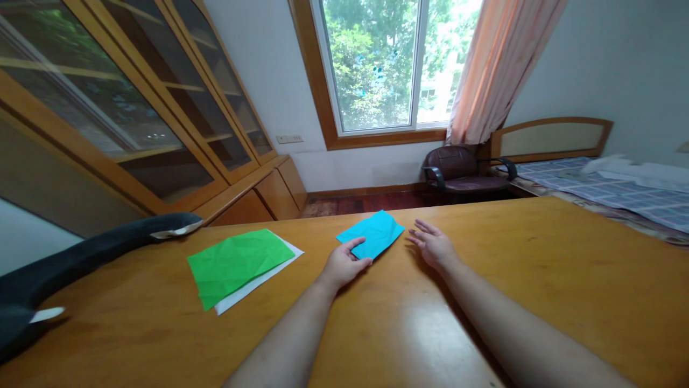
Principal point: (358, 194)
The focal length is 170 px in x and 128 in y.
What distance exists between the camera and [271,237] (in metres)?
0.516

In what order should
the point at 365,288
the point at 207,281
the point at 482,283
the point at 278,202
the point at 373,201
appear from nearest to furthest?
1. the point at 482,283
2. the point at 365,288
3. the point at 207,281
4. the point at 278,202
5. the point at 373,201

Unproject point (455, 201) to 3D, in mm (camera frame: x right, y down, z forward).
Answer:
(1100, 110, 1906)

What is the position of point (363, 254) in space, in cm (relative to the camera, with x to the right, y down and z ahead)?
(1.3, 18.4, 38.2)

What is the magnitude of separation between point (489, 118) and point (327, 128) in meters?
1.403

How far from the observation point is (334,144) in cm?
164.5

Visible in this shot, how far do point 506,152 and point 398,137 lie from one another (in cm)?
106.1

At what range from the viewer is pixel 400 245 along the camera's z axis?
1.517ft

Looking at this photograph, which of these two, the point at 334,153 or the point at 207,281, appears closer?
the point at 207,281

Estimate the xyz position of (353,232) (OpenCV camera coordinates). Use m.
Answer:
(-0.011, 0.125, 0.408)

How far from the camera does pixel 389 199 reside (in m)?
1.957

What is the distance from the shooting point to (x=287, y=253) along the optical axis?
456 mm

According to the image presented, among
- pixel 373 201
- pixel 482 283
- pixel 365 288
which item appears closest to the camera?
pixel 482 283

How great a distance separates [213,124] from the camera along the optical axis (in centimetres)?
151.3

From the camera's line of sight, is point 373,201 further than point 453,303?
Yes

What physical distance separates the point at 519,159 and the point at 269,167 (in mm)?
2240

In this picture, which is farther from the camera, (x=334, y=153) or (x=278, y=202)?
(x=334, y=153)

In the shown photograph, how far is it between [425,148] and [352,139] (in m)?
0.792

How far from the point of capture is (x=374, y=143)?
5.638 ft

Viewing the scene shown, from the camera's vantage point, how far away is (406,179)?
200.1cm

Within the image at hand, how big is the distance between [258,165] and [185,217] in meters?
0.814

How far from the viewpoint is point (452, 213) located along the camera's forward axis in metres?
0.614

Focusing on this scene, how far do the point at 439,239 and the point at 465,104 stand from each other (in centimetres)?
166.5
